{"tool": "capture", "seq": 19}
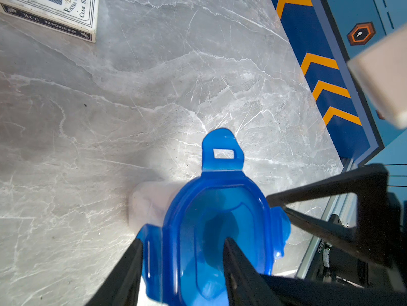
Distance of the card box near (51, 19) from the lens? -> 6.5 inches
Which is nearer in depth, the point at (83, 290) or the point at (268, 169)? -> the point at (83, 290)
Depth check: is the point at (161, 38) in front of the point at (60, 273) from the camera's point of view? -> nope
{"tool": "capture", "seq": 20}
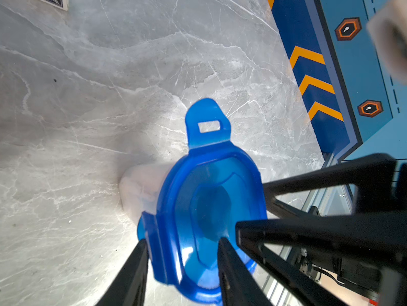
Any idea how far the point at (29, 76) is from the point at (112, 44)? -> 3.8 inches
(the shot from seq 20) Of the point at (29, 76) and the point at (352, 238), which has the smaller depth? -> the point at (352, 238)
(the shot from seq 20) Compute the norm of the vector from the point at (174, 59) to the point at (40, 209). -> 9.6 inches
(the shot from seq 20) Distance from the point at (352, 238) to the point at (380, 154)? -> 3.0 inches
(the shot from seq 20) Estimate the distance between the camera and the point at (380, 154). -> 4.7 inches
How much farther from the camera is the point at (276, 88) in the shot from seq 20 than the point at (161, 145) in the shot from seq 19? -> 7.4 inches
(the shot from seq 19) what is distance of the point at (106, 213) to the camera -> 7.5 inches
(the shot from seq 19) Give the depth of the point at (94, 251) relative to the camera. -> 7.1 inches
